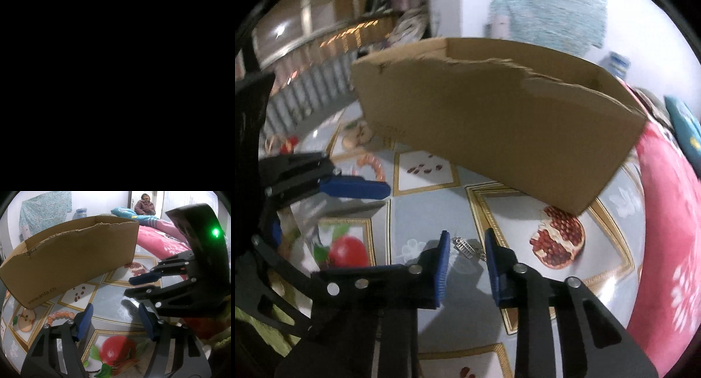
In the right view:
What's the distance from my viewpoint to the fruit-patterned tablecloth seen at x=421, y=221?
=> 0.150 metres
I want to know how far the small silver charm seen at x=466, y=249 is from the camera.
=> 0.135 metres
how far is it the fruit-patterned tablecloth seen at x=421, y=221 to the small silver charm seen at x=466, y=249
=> 0.046 metres
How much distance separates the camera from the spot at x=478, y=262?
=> 0.129 metres
